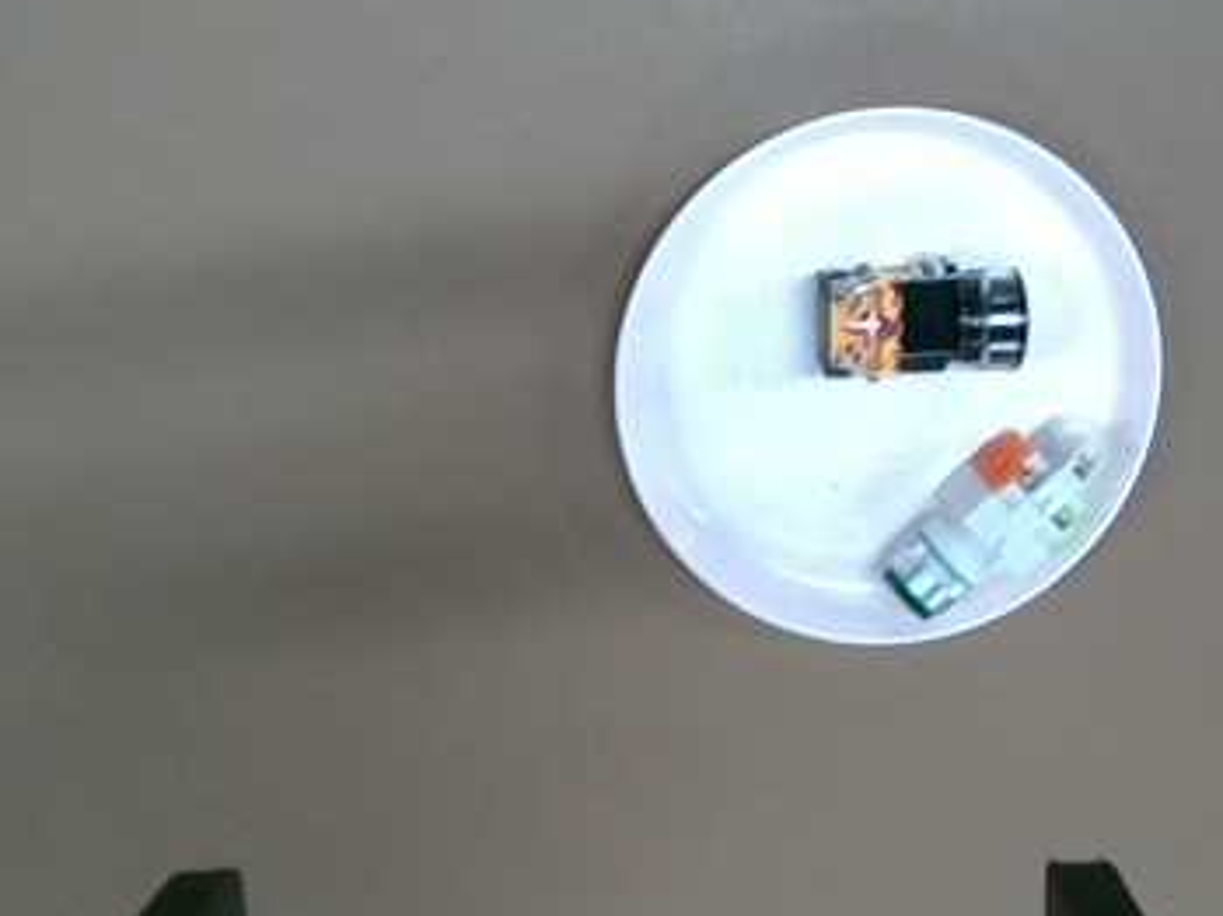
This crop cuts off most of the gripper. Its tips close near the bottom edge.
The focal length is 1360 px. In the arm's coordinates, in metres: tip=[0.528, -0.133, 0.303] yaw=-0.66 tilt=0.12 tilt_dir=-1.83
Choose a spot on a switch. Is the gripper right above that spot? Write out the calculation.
Switch: pixel (920, 319)
Going straight down, the gripper lands at: (651, 375)
Gap right in the image: about 0.087 m
Gap up in the image: about 0.020 m
Image right, in the arm's axes = (cos(yaw), sin(yaw)) = (cos(-0.66), sin(-0.66)) = (0.790, -0.613)
Image up, in the arm's axes = (-sin(yaw), cos(yaw)) = (0.613, 0.790)
Move = gap right * image right + gap up * image up = 0.087 * (0.790, -0.613) + 0.020 * (0.613, 0.790) = (0.081, -0.038) m
New position = tip + move = (0.528, -0.133) + (0.081, -0.038) = (0.609, -0.171) m
Length of the move = sqrt(0.081^2 + (-0.038)^2) = 0.089 m
Lined up (within 0.02 m)? 0.089 >= 0.02, so no
